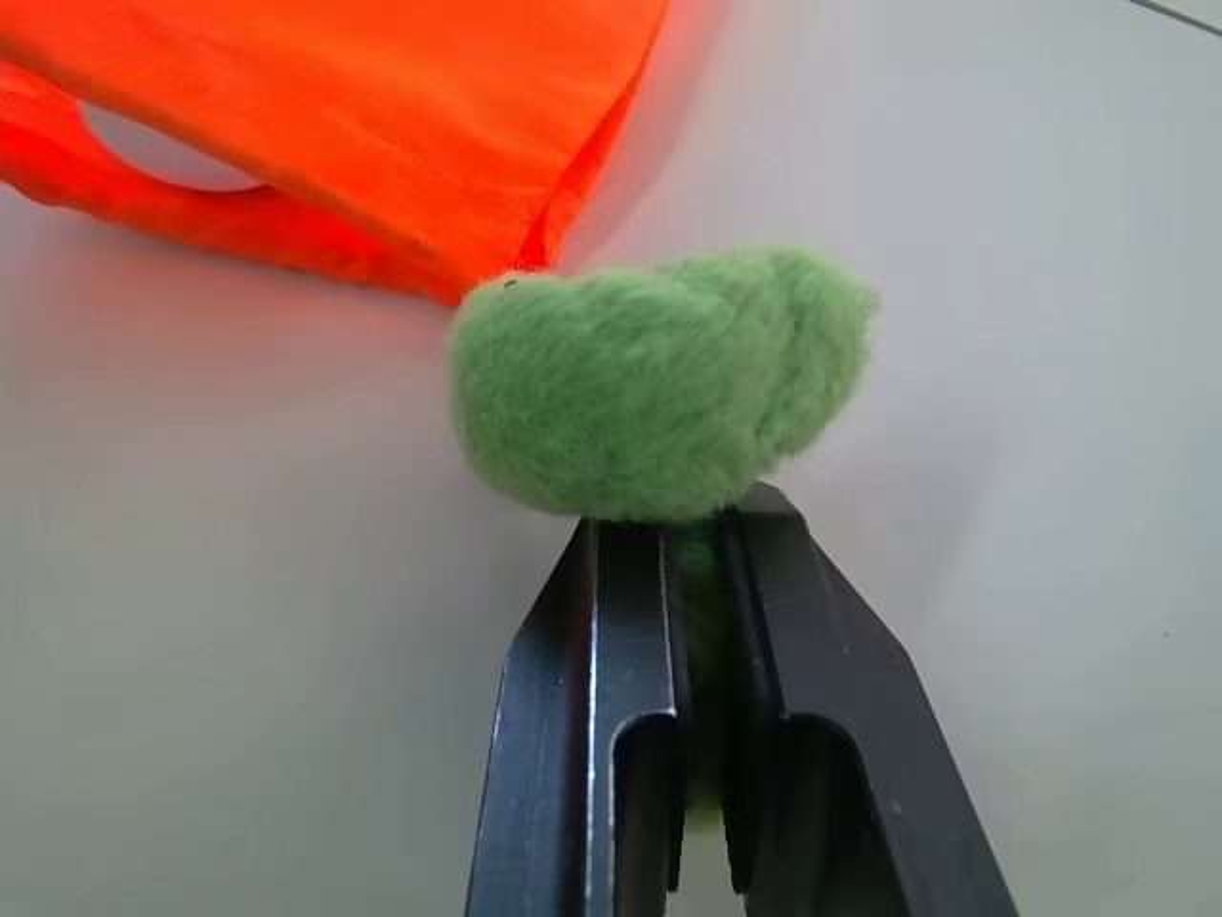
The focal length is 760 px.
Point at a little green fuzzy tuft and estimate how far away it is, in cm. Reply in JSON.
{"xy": [661, 383], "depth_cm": 6.7}
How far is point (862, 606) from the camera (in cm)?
6.6
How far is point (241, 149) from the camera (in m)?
0.122
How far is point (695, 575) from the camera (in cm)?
7.4
